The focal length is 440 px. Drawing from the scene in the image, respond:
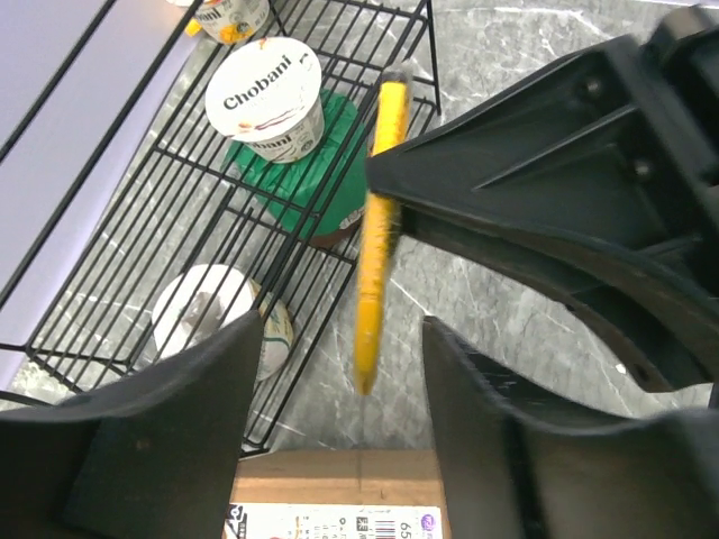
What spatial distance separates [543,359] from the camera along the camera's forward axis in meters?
0.419

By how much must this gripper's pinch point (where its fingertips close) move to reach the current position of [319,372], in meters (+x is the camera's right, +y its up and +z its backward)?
(-0.034, -0.087, -0.311)

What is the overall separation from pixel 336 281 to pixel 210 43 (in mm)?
421

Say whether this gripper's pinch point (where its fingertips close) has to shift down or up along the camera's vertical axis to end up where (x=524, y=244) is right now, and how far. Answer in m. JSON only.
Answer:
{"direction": "up", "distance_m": 0.026}

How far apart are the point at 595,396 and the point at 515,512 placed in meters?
0.397

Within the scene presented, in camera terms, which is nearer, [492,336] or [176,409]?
[176,409]

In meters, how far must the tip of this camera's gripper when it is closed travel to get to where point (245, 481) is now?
0.166

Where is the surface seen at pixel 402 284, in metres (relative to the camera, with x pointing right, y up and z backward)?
(0.048, -0.013, -0.469)

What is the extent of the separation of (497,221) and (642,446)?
10.0 centimetres

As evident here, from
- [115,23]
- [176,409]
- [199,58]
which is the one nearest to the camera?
[176,409]

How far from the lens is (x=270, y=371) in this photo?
433 millimetres

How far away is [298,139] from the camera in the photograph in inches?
13.52

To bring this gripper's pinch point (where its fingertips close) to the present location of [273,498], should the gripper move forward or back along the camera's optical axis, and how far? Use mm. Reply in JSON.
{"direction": "forward", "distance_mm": 105}

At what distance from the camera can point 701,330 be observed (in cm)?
11.2

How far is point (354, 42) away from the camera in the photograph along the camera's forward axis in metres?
0.579

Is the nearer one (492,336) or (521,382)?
(521,382)

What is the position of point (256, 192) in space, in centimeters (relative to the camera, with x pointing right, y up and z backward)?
(-8.7, 6.8, -37.6)

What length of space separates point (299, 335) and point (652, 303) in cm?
38.5

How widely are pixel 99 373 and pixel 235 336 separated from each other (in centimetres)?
49.1

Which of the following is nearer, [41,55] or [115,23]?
[41,55]

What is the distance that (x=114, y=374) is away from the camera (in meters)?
0.509

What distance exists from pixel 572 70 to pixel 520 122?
21mm

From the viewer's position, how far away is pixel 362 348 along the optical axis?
14.0cm

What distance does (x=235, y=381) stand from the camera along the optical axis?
0.116 m

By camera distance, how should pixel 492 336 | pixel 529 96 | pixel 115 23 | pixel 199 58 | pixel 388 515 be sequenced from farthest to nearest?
pixel 199 58, pixel 115 23, pixel 492 336, pixel 388 515, pixel 529 96

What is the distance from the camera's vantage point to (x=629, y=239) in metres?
0.125

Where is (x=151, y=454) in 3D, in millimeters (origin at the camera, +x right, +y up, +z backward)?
(-33, -29, -70)
